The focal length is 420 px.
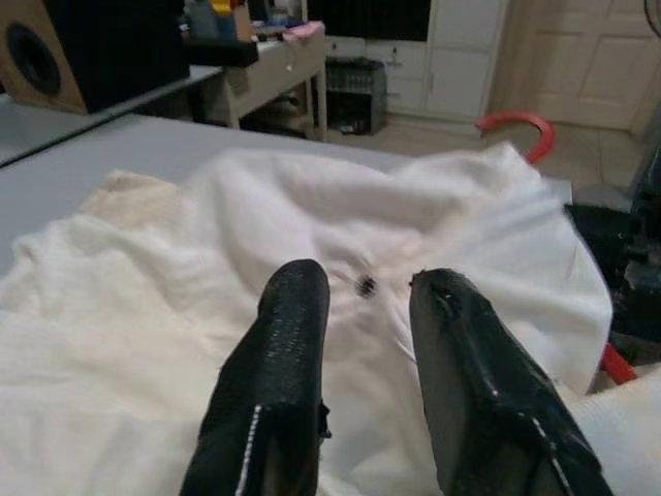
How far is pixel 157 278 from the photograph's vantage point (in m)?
0.33

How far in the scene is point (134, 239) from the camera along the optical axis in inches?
14.10

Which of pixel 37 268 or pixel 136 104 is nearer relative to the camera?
pixel 37 268

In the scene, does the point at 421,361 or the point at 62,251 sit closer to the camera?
the point at 421,361

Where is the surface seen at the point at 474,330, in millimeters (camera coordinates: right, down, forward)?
(23, 13, 69)

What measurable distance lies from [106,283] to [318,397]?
1.060ft

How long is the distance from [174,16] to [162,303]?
30.02 inches

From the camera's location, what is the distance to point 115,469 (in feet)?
0.69

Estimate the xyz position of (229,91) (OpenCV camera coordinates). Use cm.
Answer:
(-25.4, -38.4, 102.1)

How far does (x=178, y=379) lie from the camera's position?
10.27 inches

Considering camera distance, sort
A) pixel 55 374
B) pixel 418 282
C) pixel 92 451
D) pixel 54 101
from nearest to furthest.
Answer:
1. pixel 418 282
2. pixel 92 451
3. pixel 55 374
4. pixel 54 101

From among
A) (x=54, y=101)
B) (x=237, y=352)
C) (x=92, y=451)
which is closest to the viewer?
(x=237, y=352)

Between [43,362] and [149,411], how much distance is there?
0.300 ft

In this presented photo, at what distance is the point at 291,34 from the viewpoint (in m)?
1.19

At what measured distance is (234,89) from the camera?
103.3 centimetres

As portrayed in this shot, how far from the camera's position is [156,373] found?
0.26 metres

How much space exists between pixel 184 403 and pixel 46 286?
167 mm

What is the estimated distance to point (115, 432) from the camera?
0.23m

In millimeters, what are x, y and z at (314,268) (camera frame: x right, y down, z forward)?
(-5, 4, 94)

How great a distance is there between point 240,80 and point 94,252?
80.0cm

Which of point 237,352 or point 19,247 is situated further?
point 19,247

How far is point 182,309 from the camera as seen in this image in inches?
11.99

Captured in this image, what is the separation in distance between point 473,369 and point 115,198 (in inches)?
18.18
